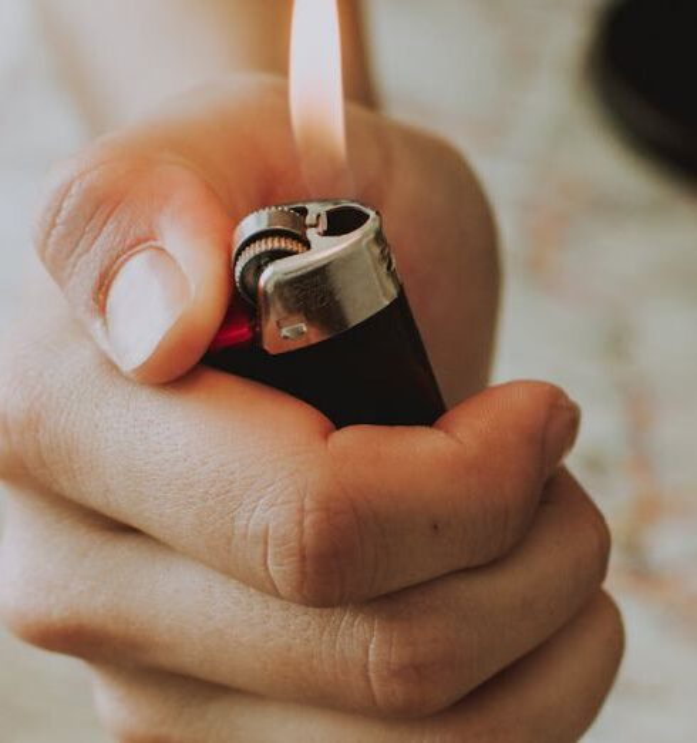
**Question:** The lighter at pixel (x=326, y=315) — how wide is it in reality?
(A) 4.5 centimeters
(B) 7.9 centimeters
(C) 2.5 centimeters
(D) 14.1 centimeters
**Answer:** (C) 2.5 centimeters

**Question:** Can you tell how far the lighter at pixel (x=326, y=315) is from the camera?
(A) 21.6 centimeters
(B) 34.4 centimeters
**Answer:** (A) 21.6 centimeters

